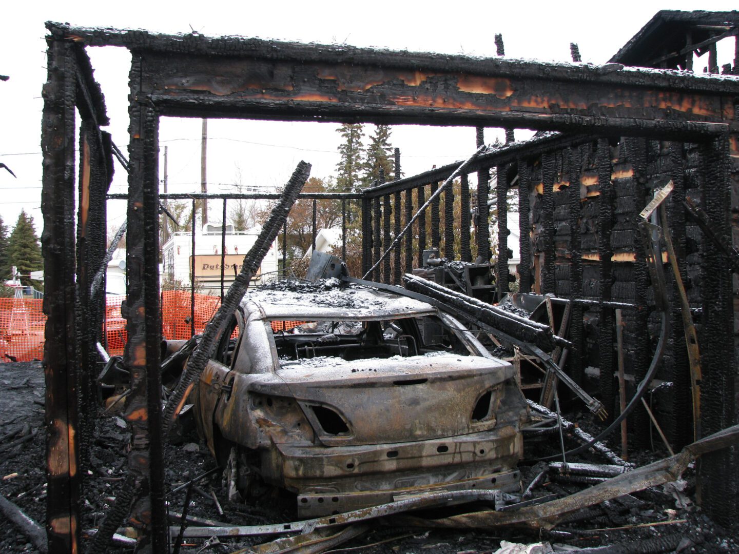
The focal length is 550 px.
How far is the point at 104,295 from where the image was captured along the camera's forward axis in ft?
17.8

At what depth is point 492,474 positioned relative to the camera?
3.56 meters

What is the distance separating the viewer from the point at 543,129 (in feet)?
10.6

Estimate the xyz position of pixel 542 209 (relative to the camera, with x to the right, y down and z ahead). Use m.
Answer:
(2.00, -0.78, 6.29)

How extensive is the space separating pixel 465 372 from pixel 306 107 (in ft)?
6.68

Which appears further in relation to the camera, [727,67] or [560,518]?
[727,67]

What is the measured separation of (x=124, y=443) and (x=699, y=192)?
5771mm

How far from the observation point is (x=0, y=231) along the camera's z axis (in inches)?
1553

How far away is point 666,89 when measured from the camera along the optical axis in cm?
336

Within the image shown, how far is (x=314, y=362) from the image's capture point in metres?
3.93

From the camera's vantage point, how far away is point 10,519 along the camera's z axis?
3371mm

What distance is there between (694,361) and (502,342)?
2.75m

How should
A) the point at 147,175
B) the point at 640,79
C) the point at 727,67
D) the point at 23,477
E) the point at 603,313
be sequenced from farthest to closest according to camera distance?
1. the point at 727,67
2. the point at 603,313
3. the point at 23,477
4. the point at 640,79
5. the point at 147,175

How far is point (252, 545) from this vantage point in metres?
3.27

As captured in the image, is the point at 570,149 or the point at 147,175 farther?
the point at 570,149

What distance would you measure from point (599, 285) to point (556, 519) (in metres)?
3.29

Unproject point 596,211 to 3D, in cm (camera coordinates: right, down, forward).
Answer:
(266, -77, 639)

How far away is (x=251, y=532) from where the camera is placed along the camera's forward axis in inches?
129

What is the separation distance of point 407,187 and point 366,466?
5.53 meters

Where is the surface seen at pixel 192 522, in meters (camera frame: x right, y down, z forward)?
(-1.14, 1.58, 3.52)

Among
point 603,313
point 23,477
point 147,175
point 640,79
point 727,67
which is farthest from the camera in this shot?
point 727,67

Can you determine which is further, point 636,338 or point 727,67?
point 727,67

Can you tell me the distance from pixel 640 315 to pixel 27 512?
16.0 ft
